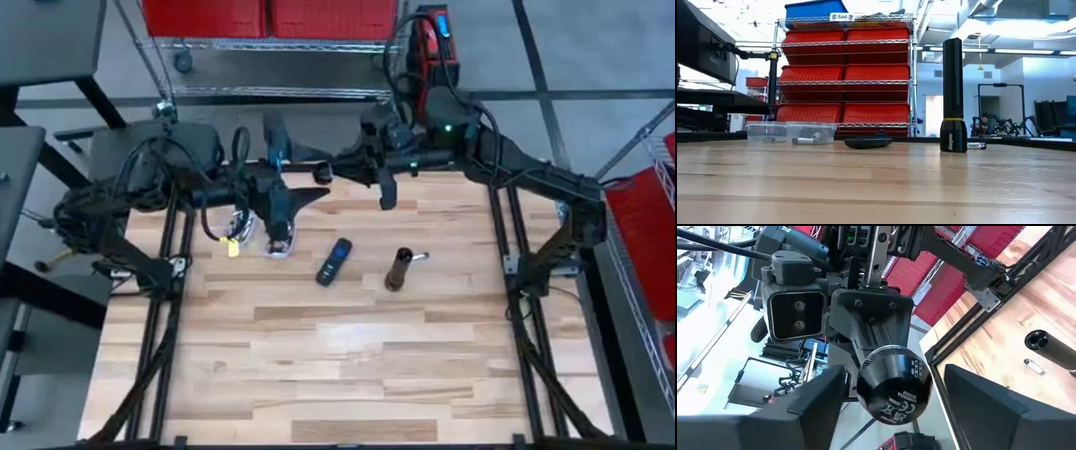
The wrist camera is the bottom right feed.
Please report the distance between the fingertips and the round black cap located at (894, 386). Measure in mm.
8 mm
